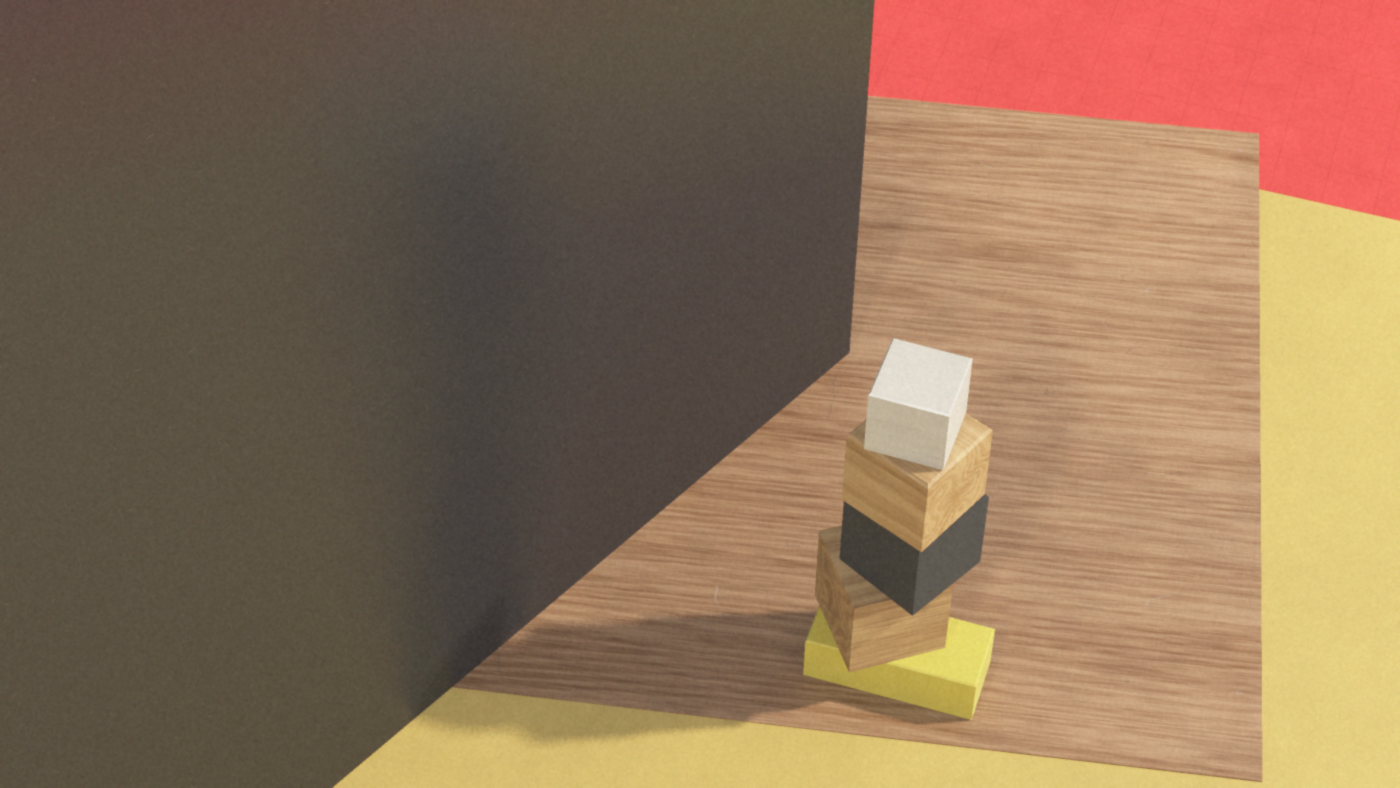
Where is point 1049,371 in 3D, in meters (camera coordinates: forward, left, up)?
(1.011, -0.131, 0.008)

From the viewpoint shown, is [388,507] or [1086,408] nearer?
[388,507]

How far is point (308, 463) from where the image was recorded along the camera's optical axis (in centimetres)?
77.4

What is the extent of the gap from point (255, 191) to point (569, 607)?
281 millimetres

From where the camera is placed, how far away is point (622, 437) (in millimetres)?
912

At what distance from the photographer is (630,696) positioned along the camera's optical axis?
908 mm

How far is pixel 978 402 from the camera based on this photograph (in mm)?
1000

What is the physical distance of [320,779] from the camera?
0.87 metres

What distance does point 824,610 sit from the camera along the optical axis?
904 mm

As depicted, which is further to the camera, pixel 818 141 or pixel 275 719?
pixel 818 141

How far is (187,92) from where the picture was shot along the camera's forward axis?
0.65 m

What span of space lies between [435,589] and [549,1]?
213mm

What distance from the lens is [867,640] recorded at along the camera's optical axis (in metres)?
0.88

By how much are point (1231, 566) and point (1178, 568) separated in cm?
1.9

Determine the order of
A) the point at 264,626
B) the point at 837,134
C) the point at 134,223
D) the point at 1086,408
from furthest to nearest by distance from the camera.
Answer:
the point at 1086,408 → the point at 837,134 → the point at 264,626 → the point at 134,223

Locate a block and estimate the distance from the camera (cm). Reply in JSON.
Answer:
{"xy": [915, 486], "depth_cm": 82.0}

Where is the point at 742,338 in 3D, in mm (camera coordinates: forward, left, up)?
(943, -15, 19)

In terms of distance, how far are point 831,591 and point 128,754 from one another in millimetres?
239
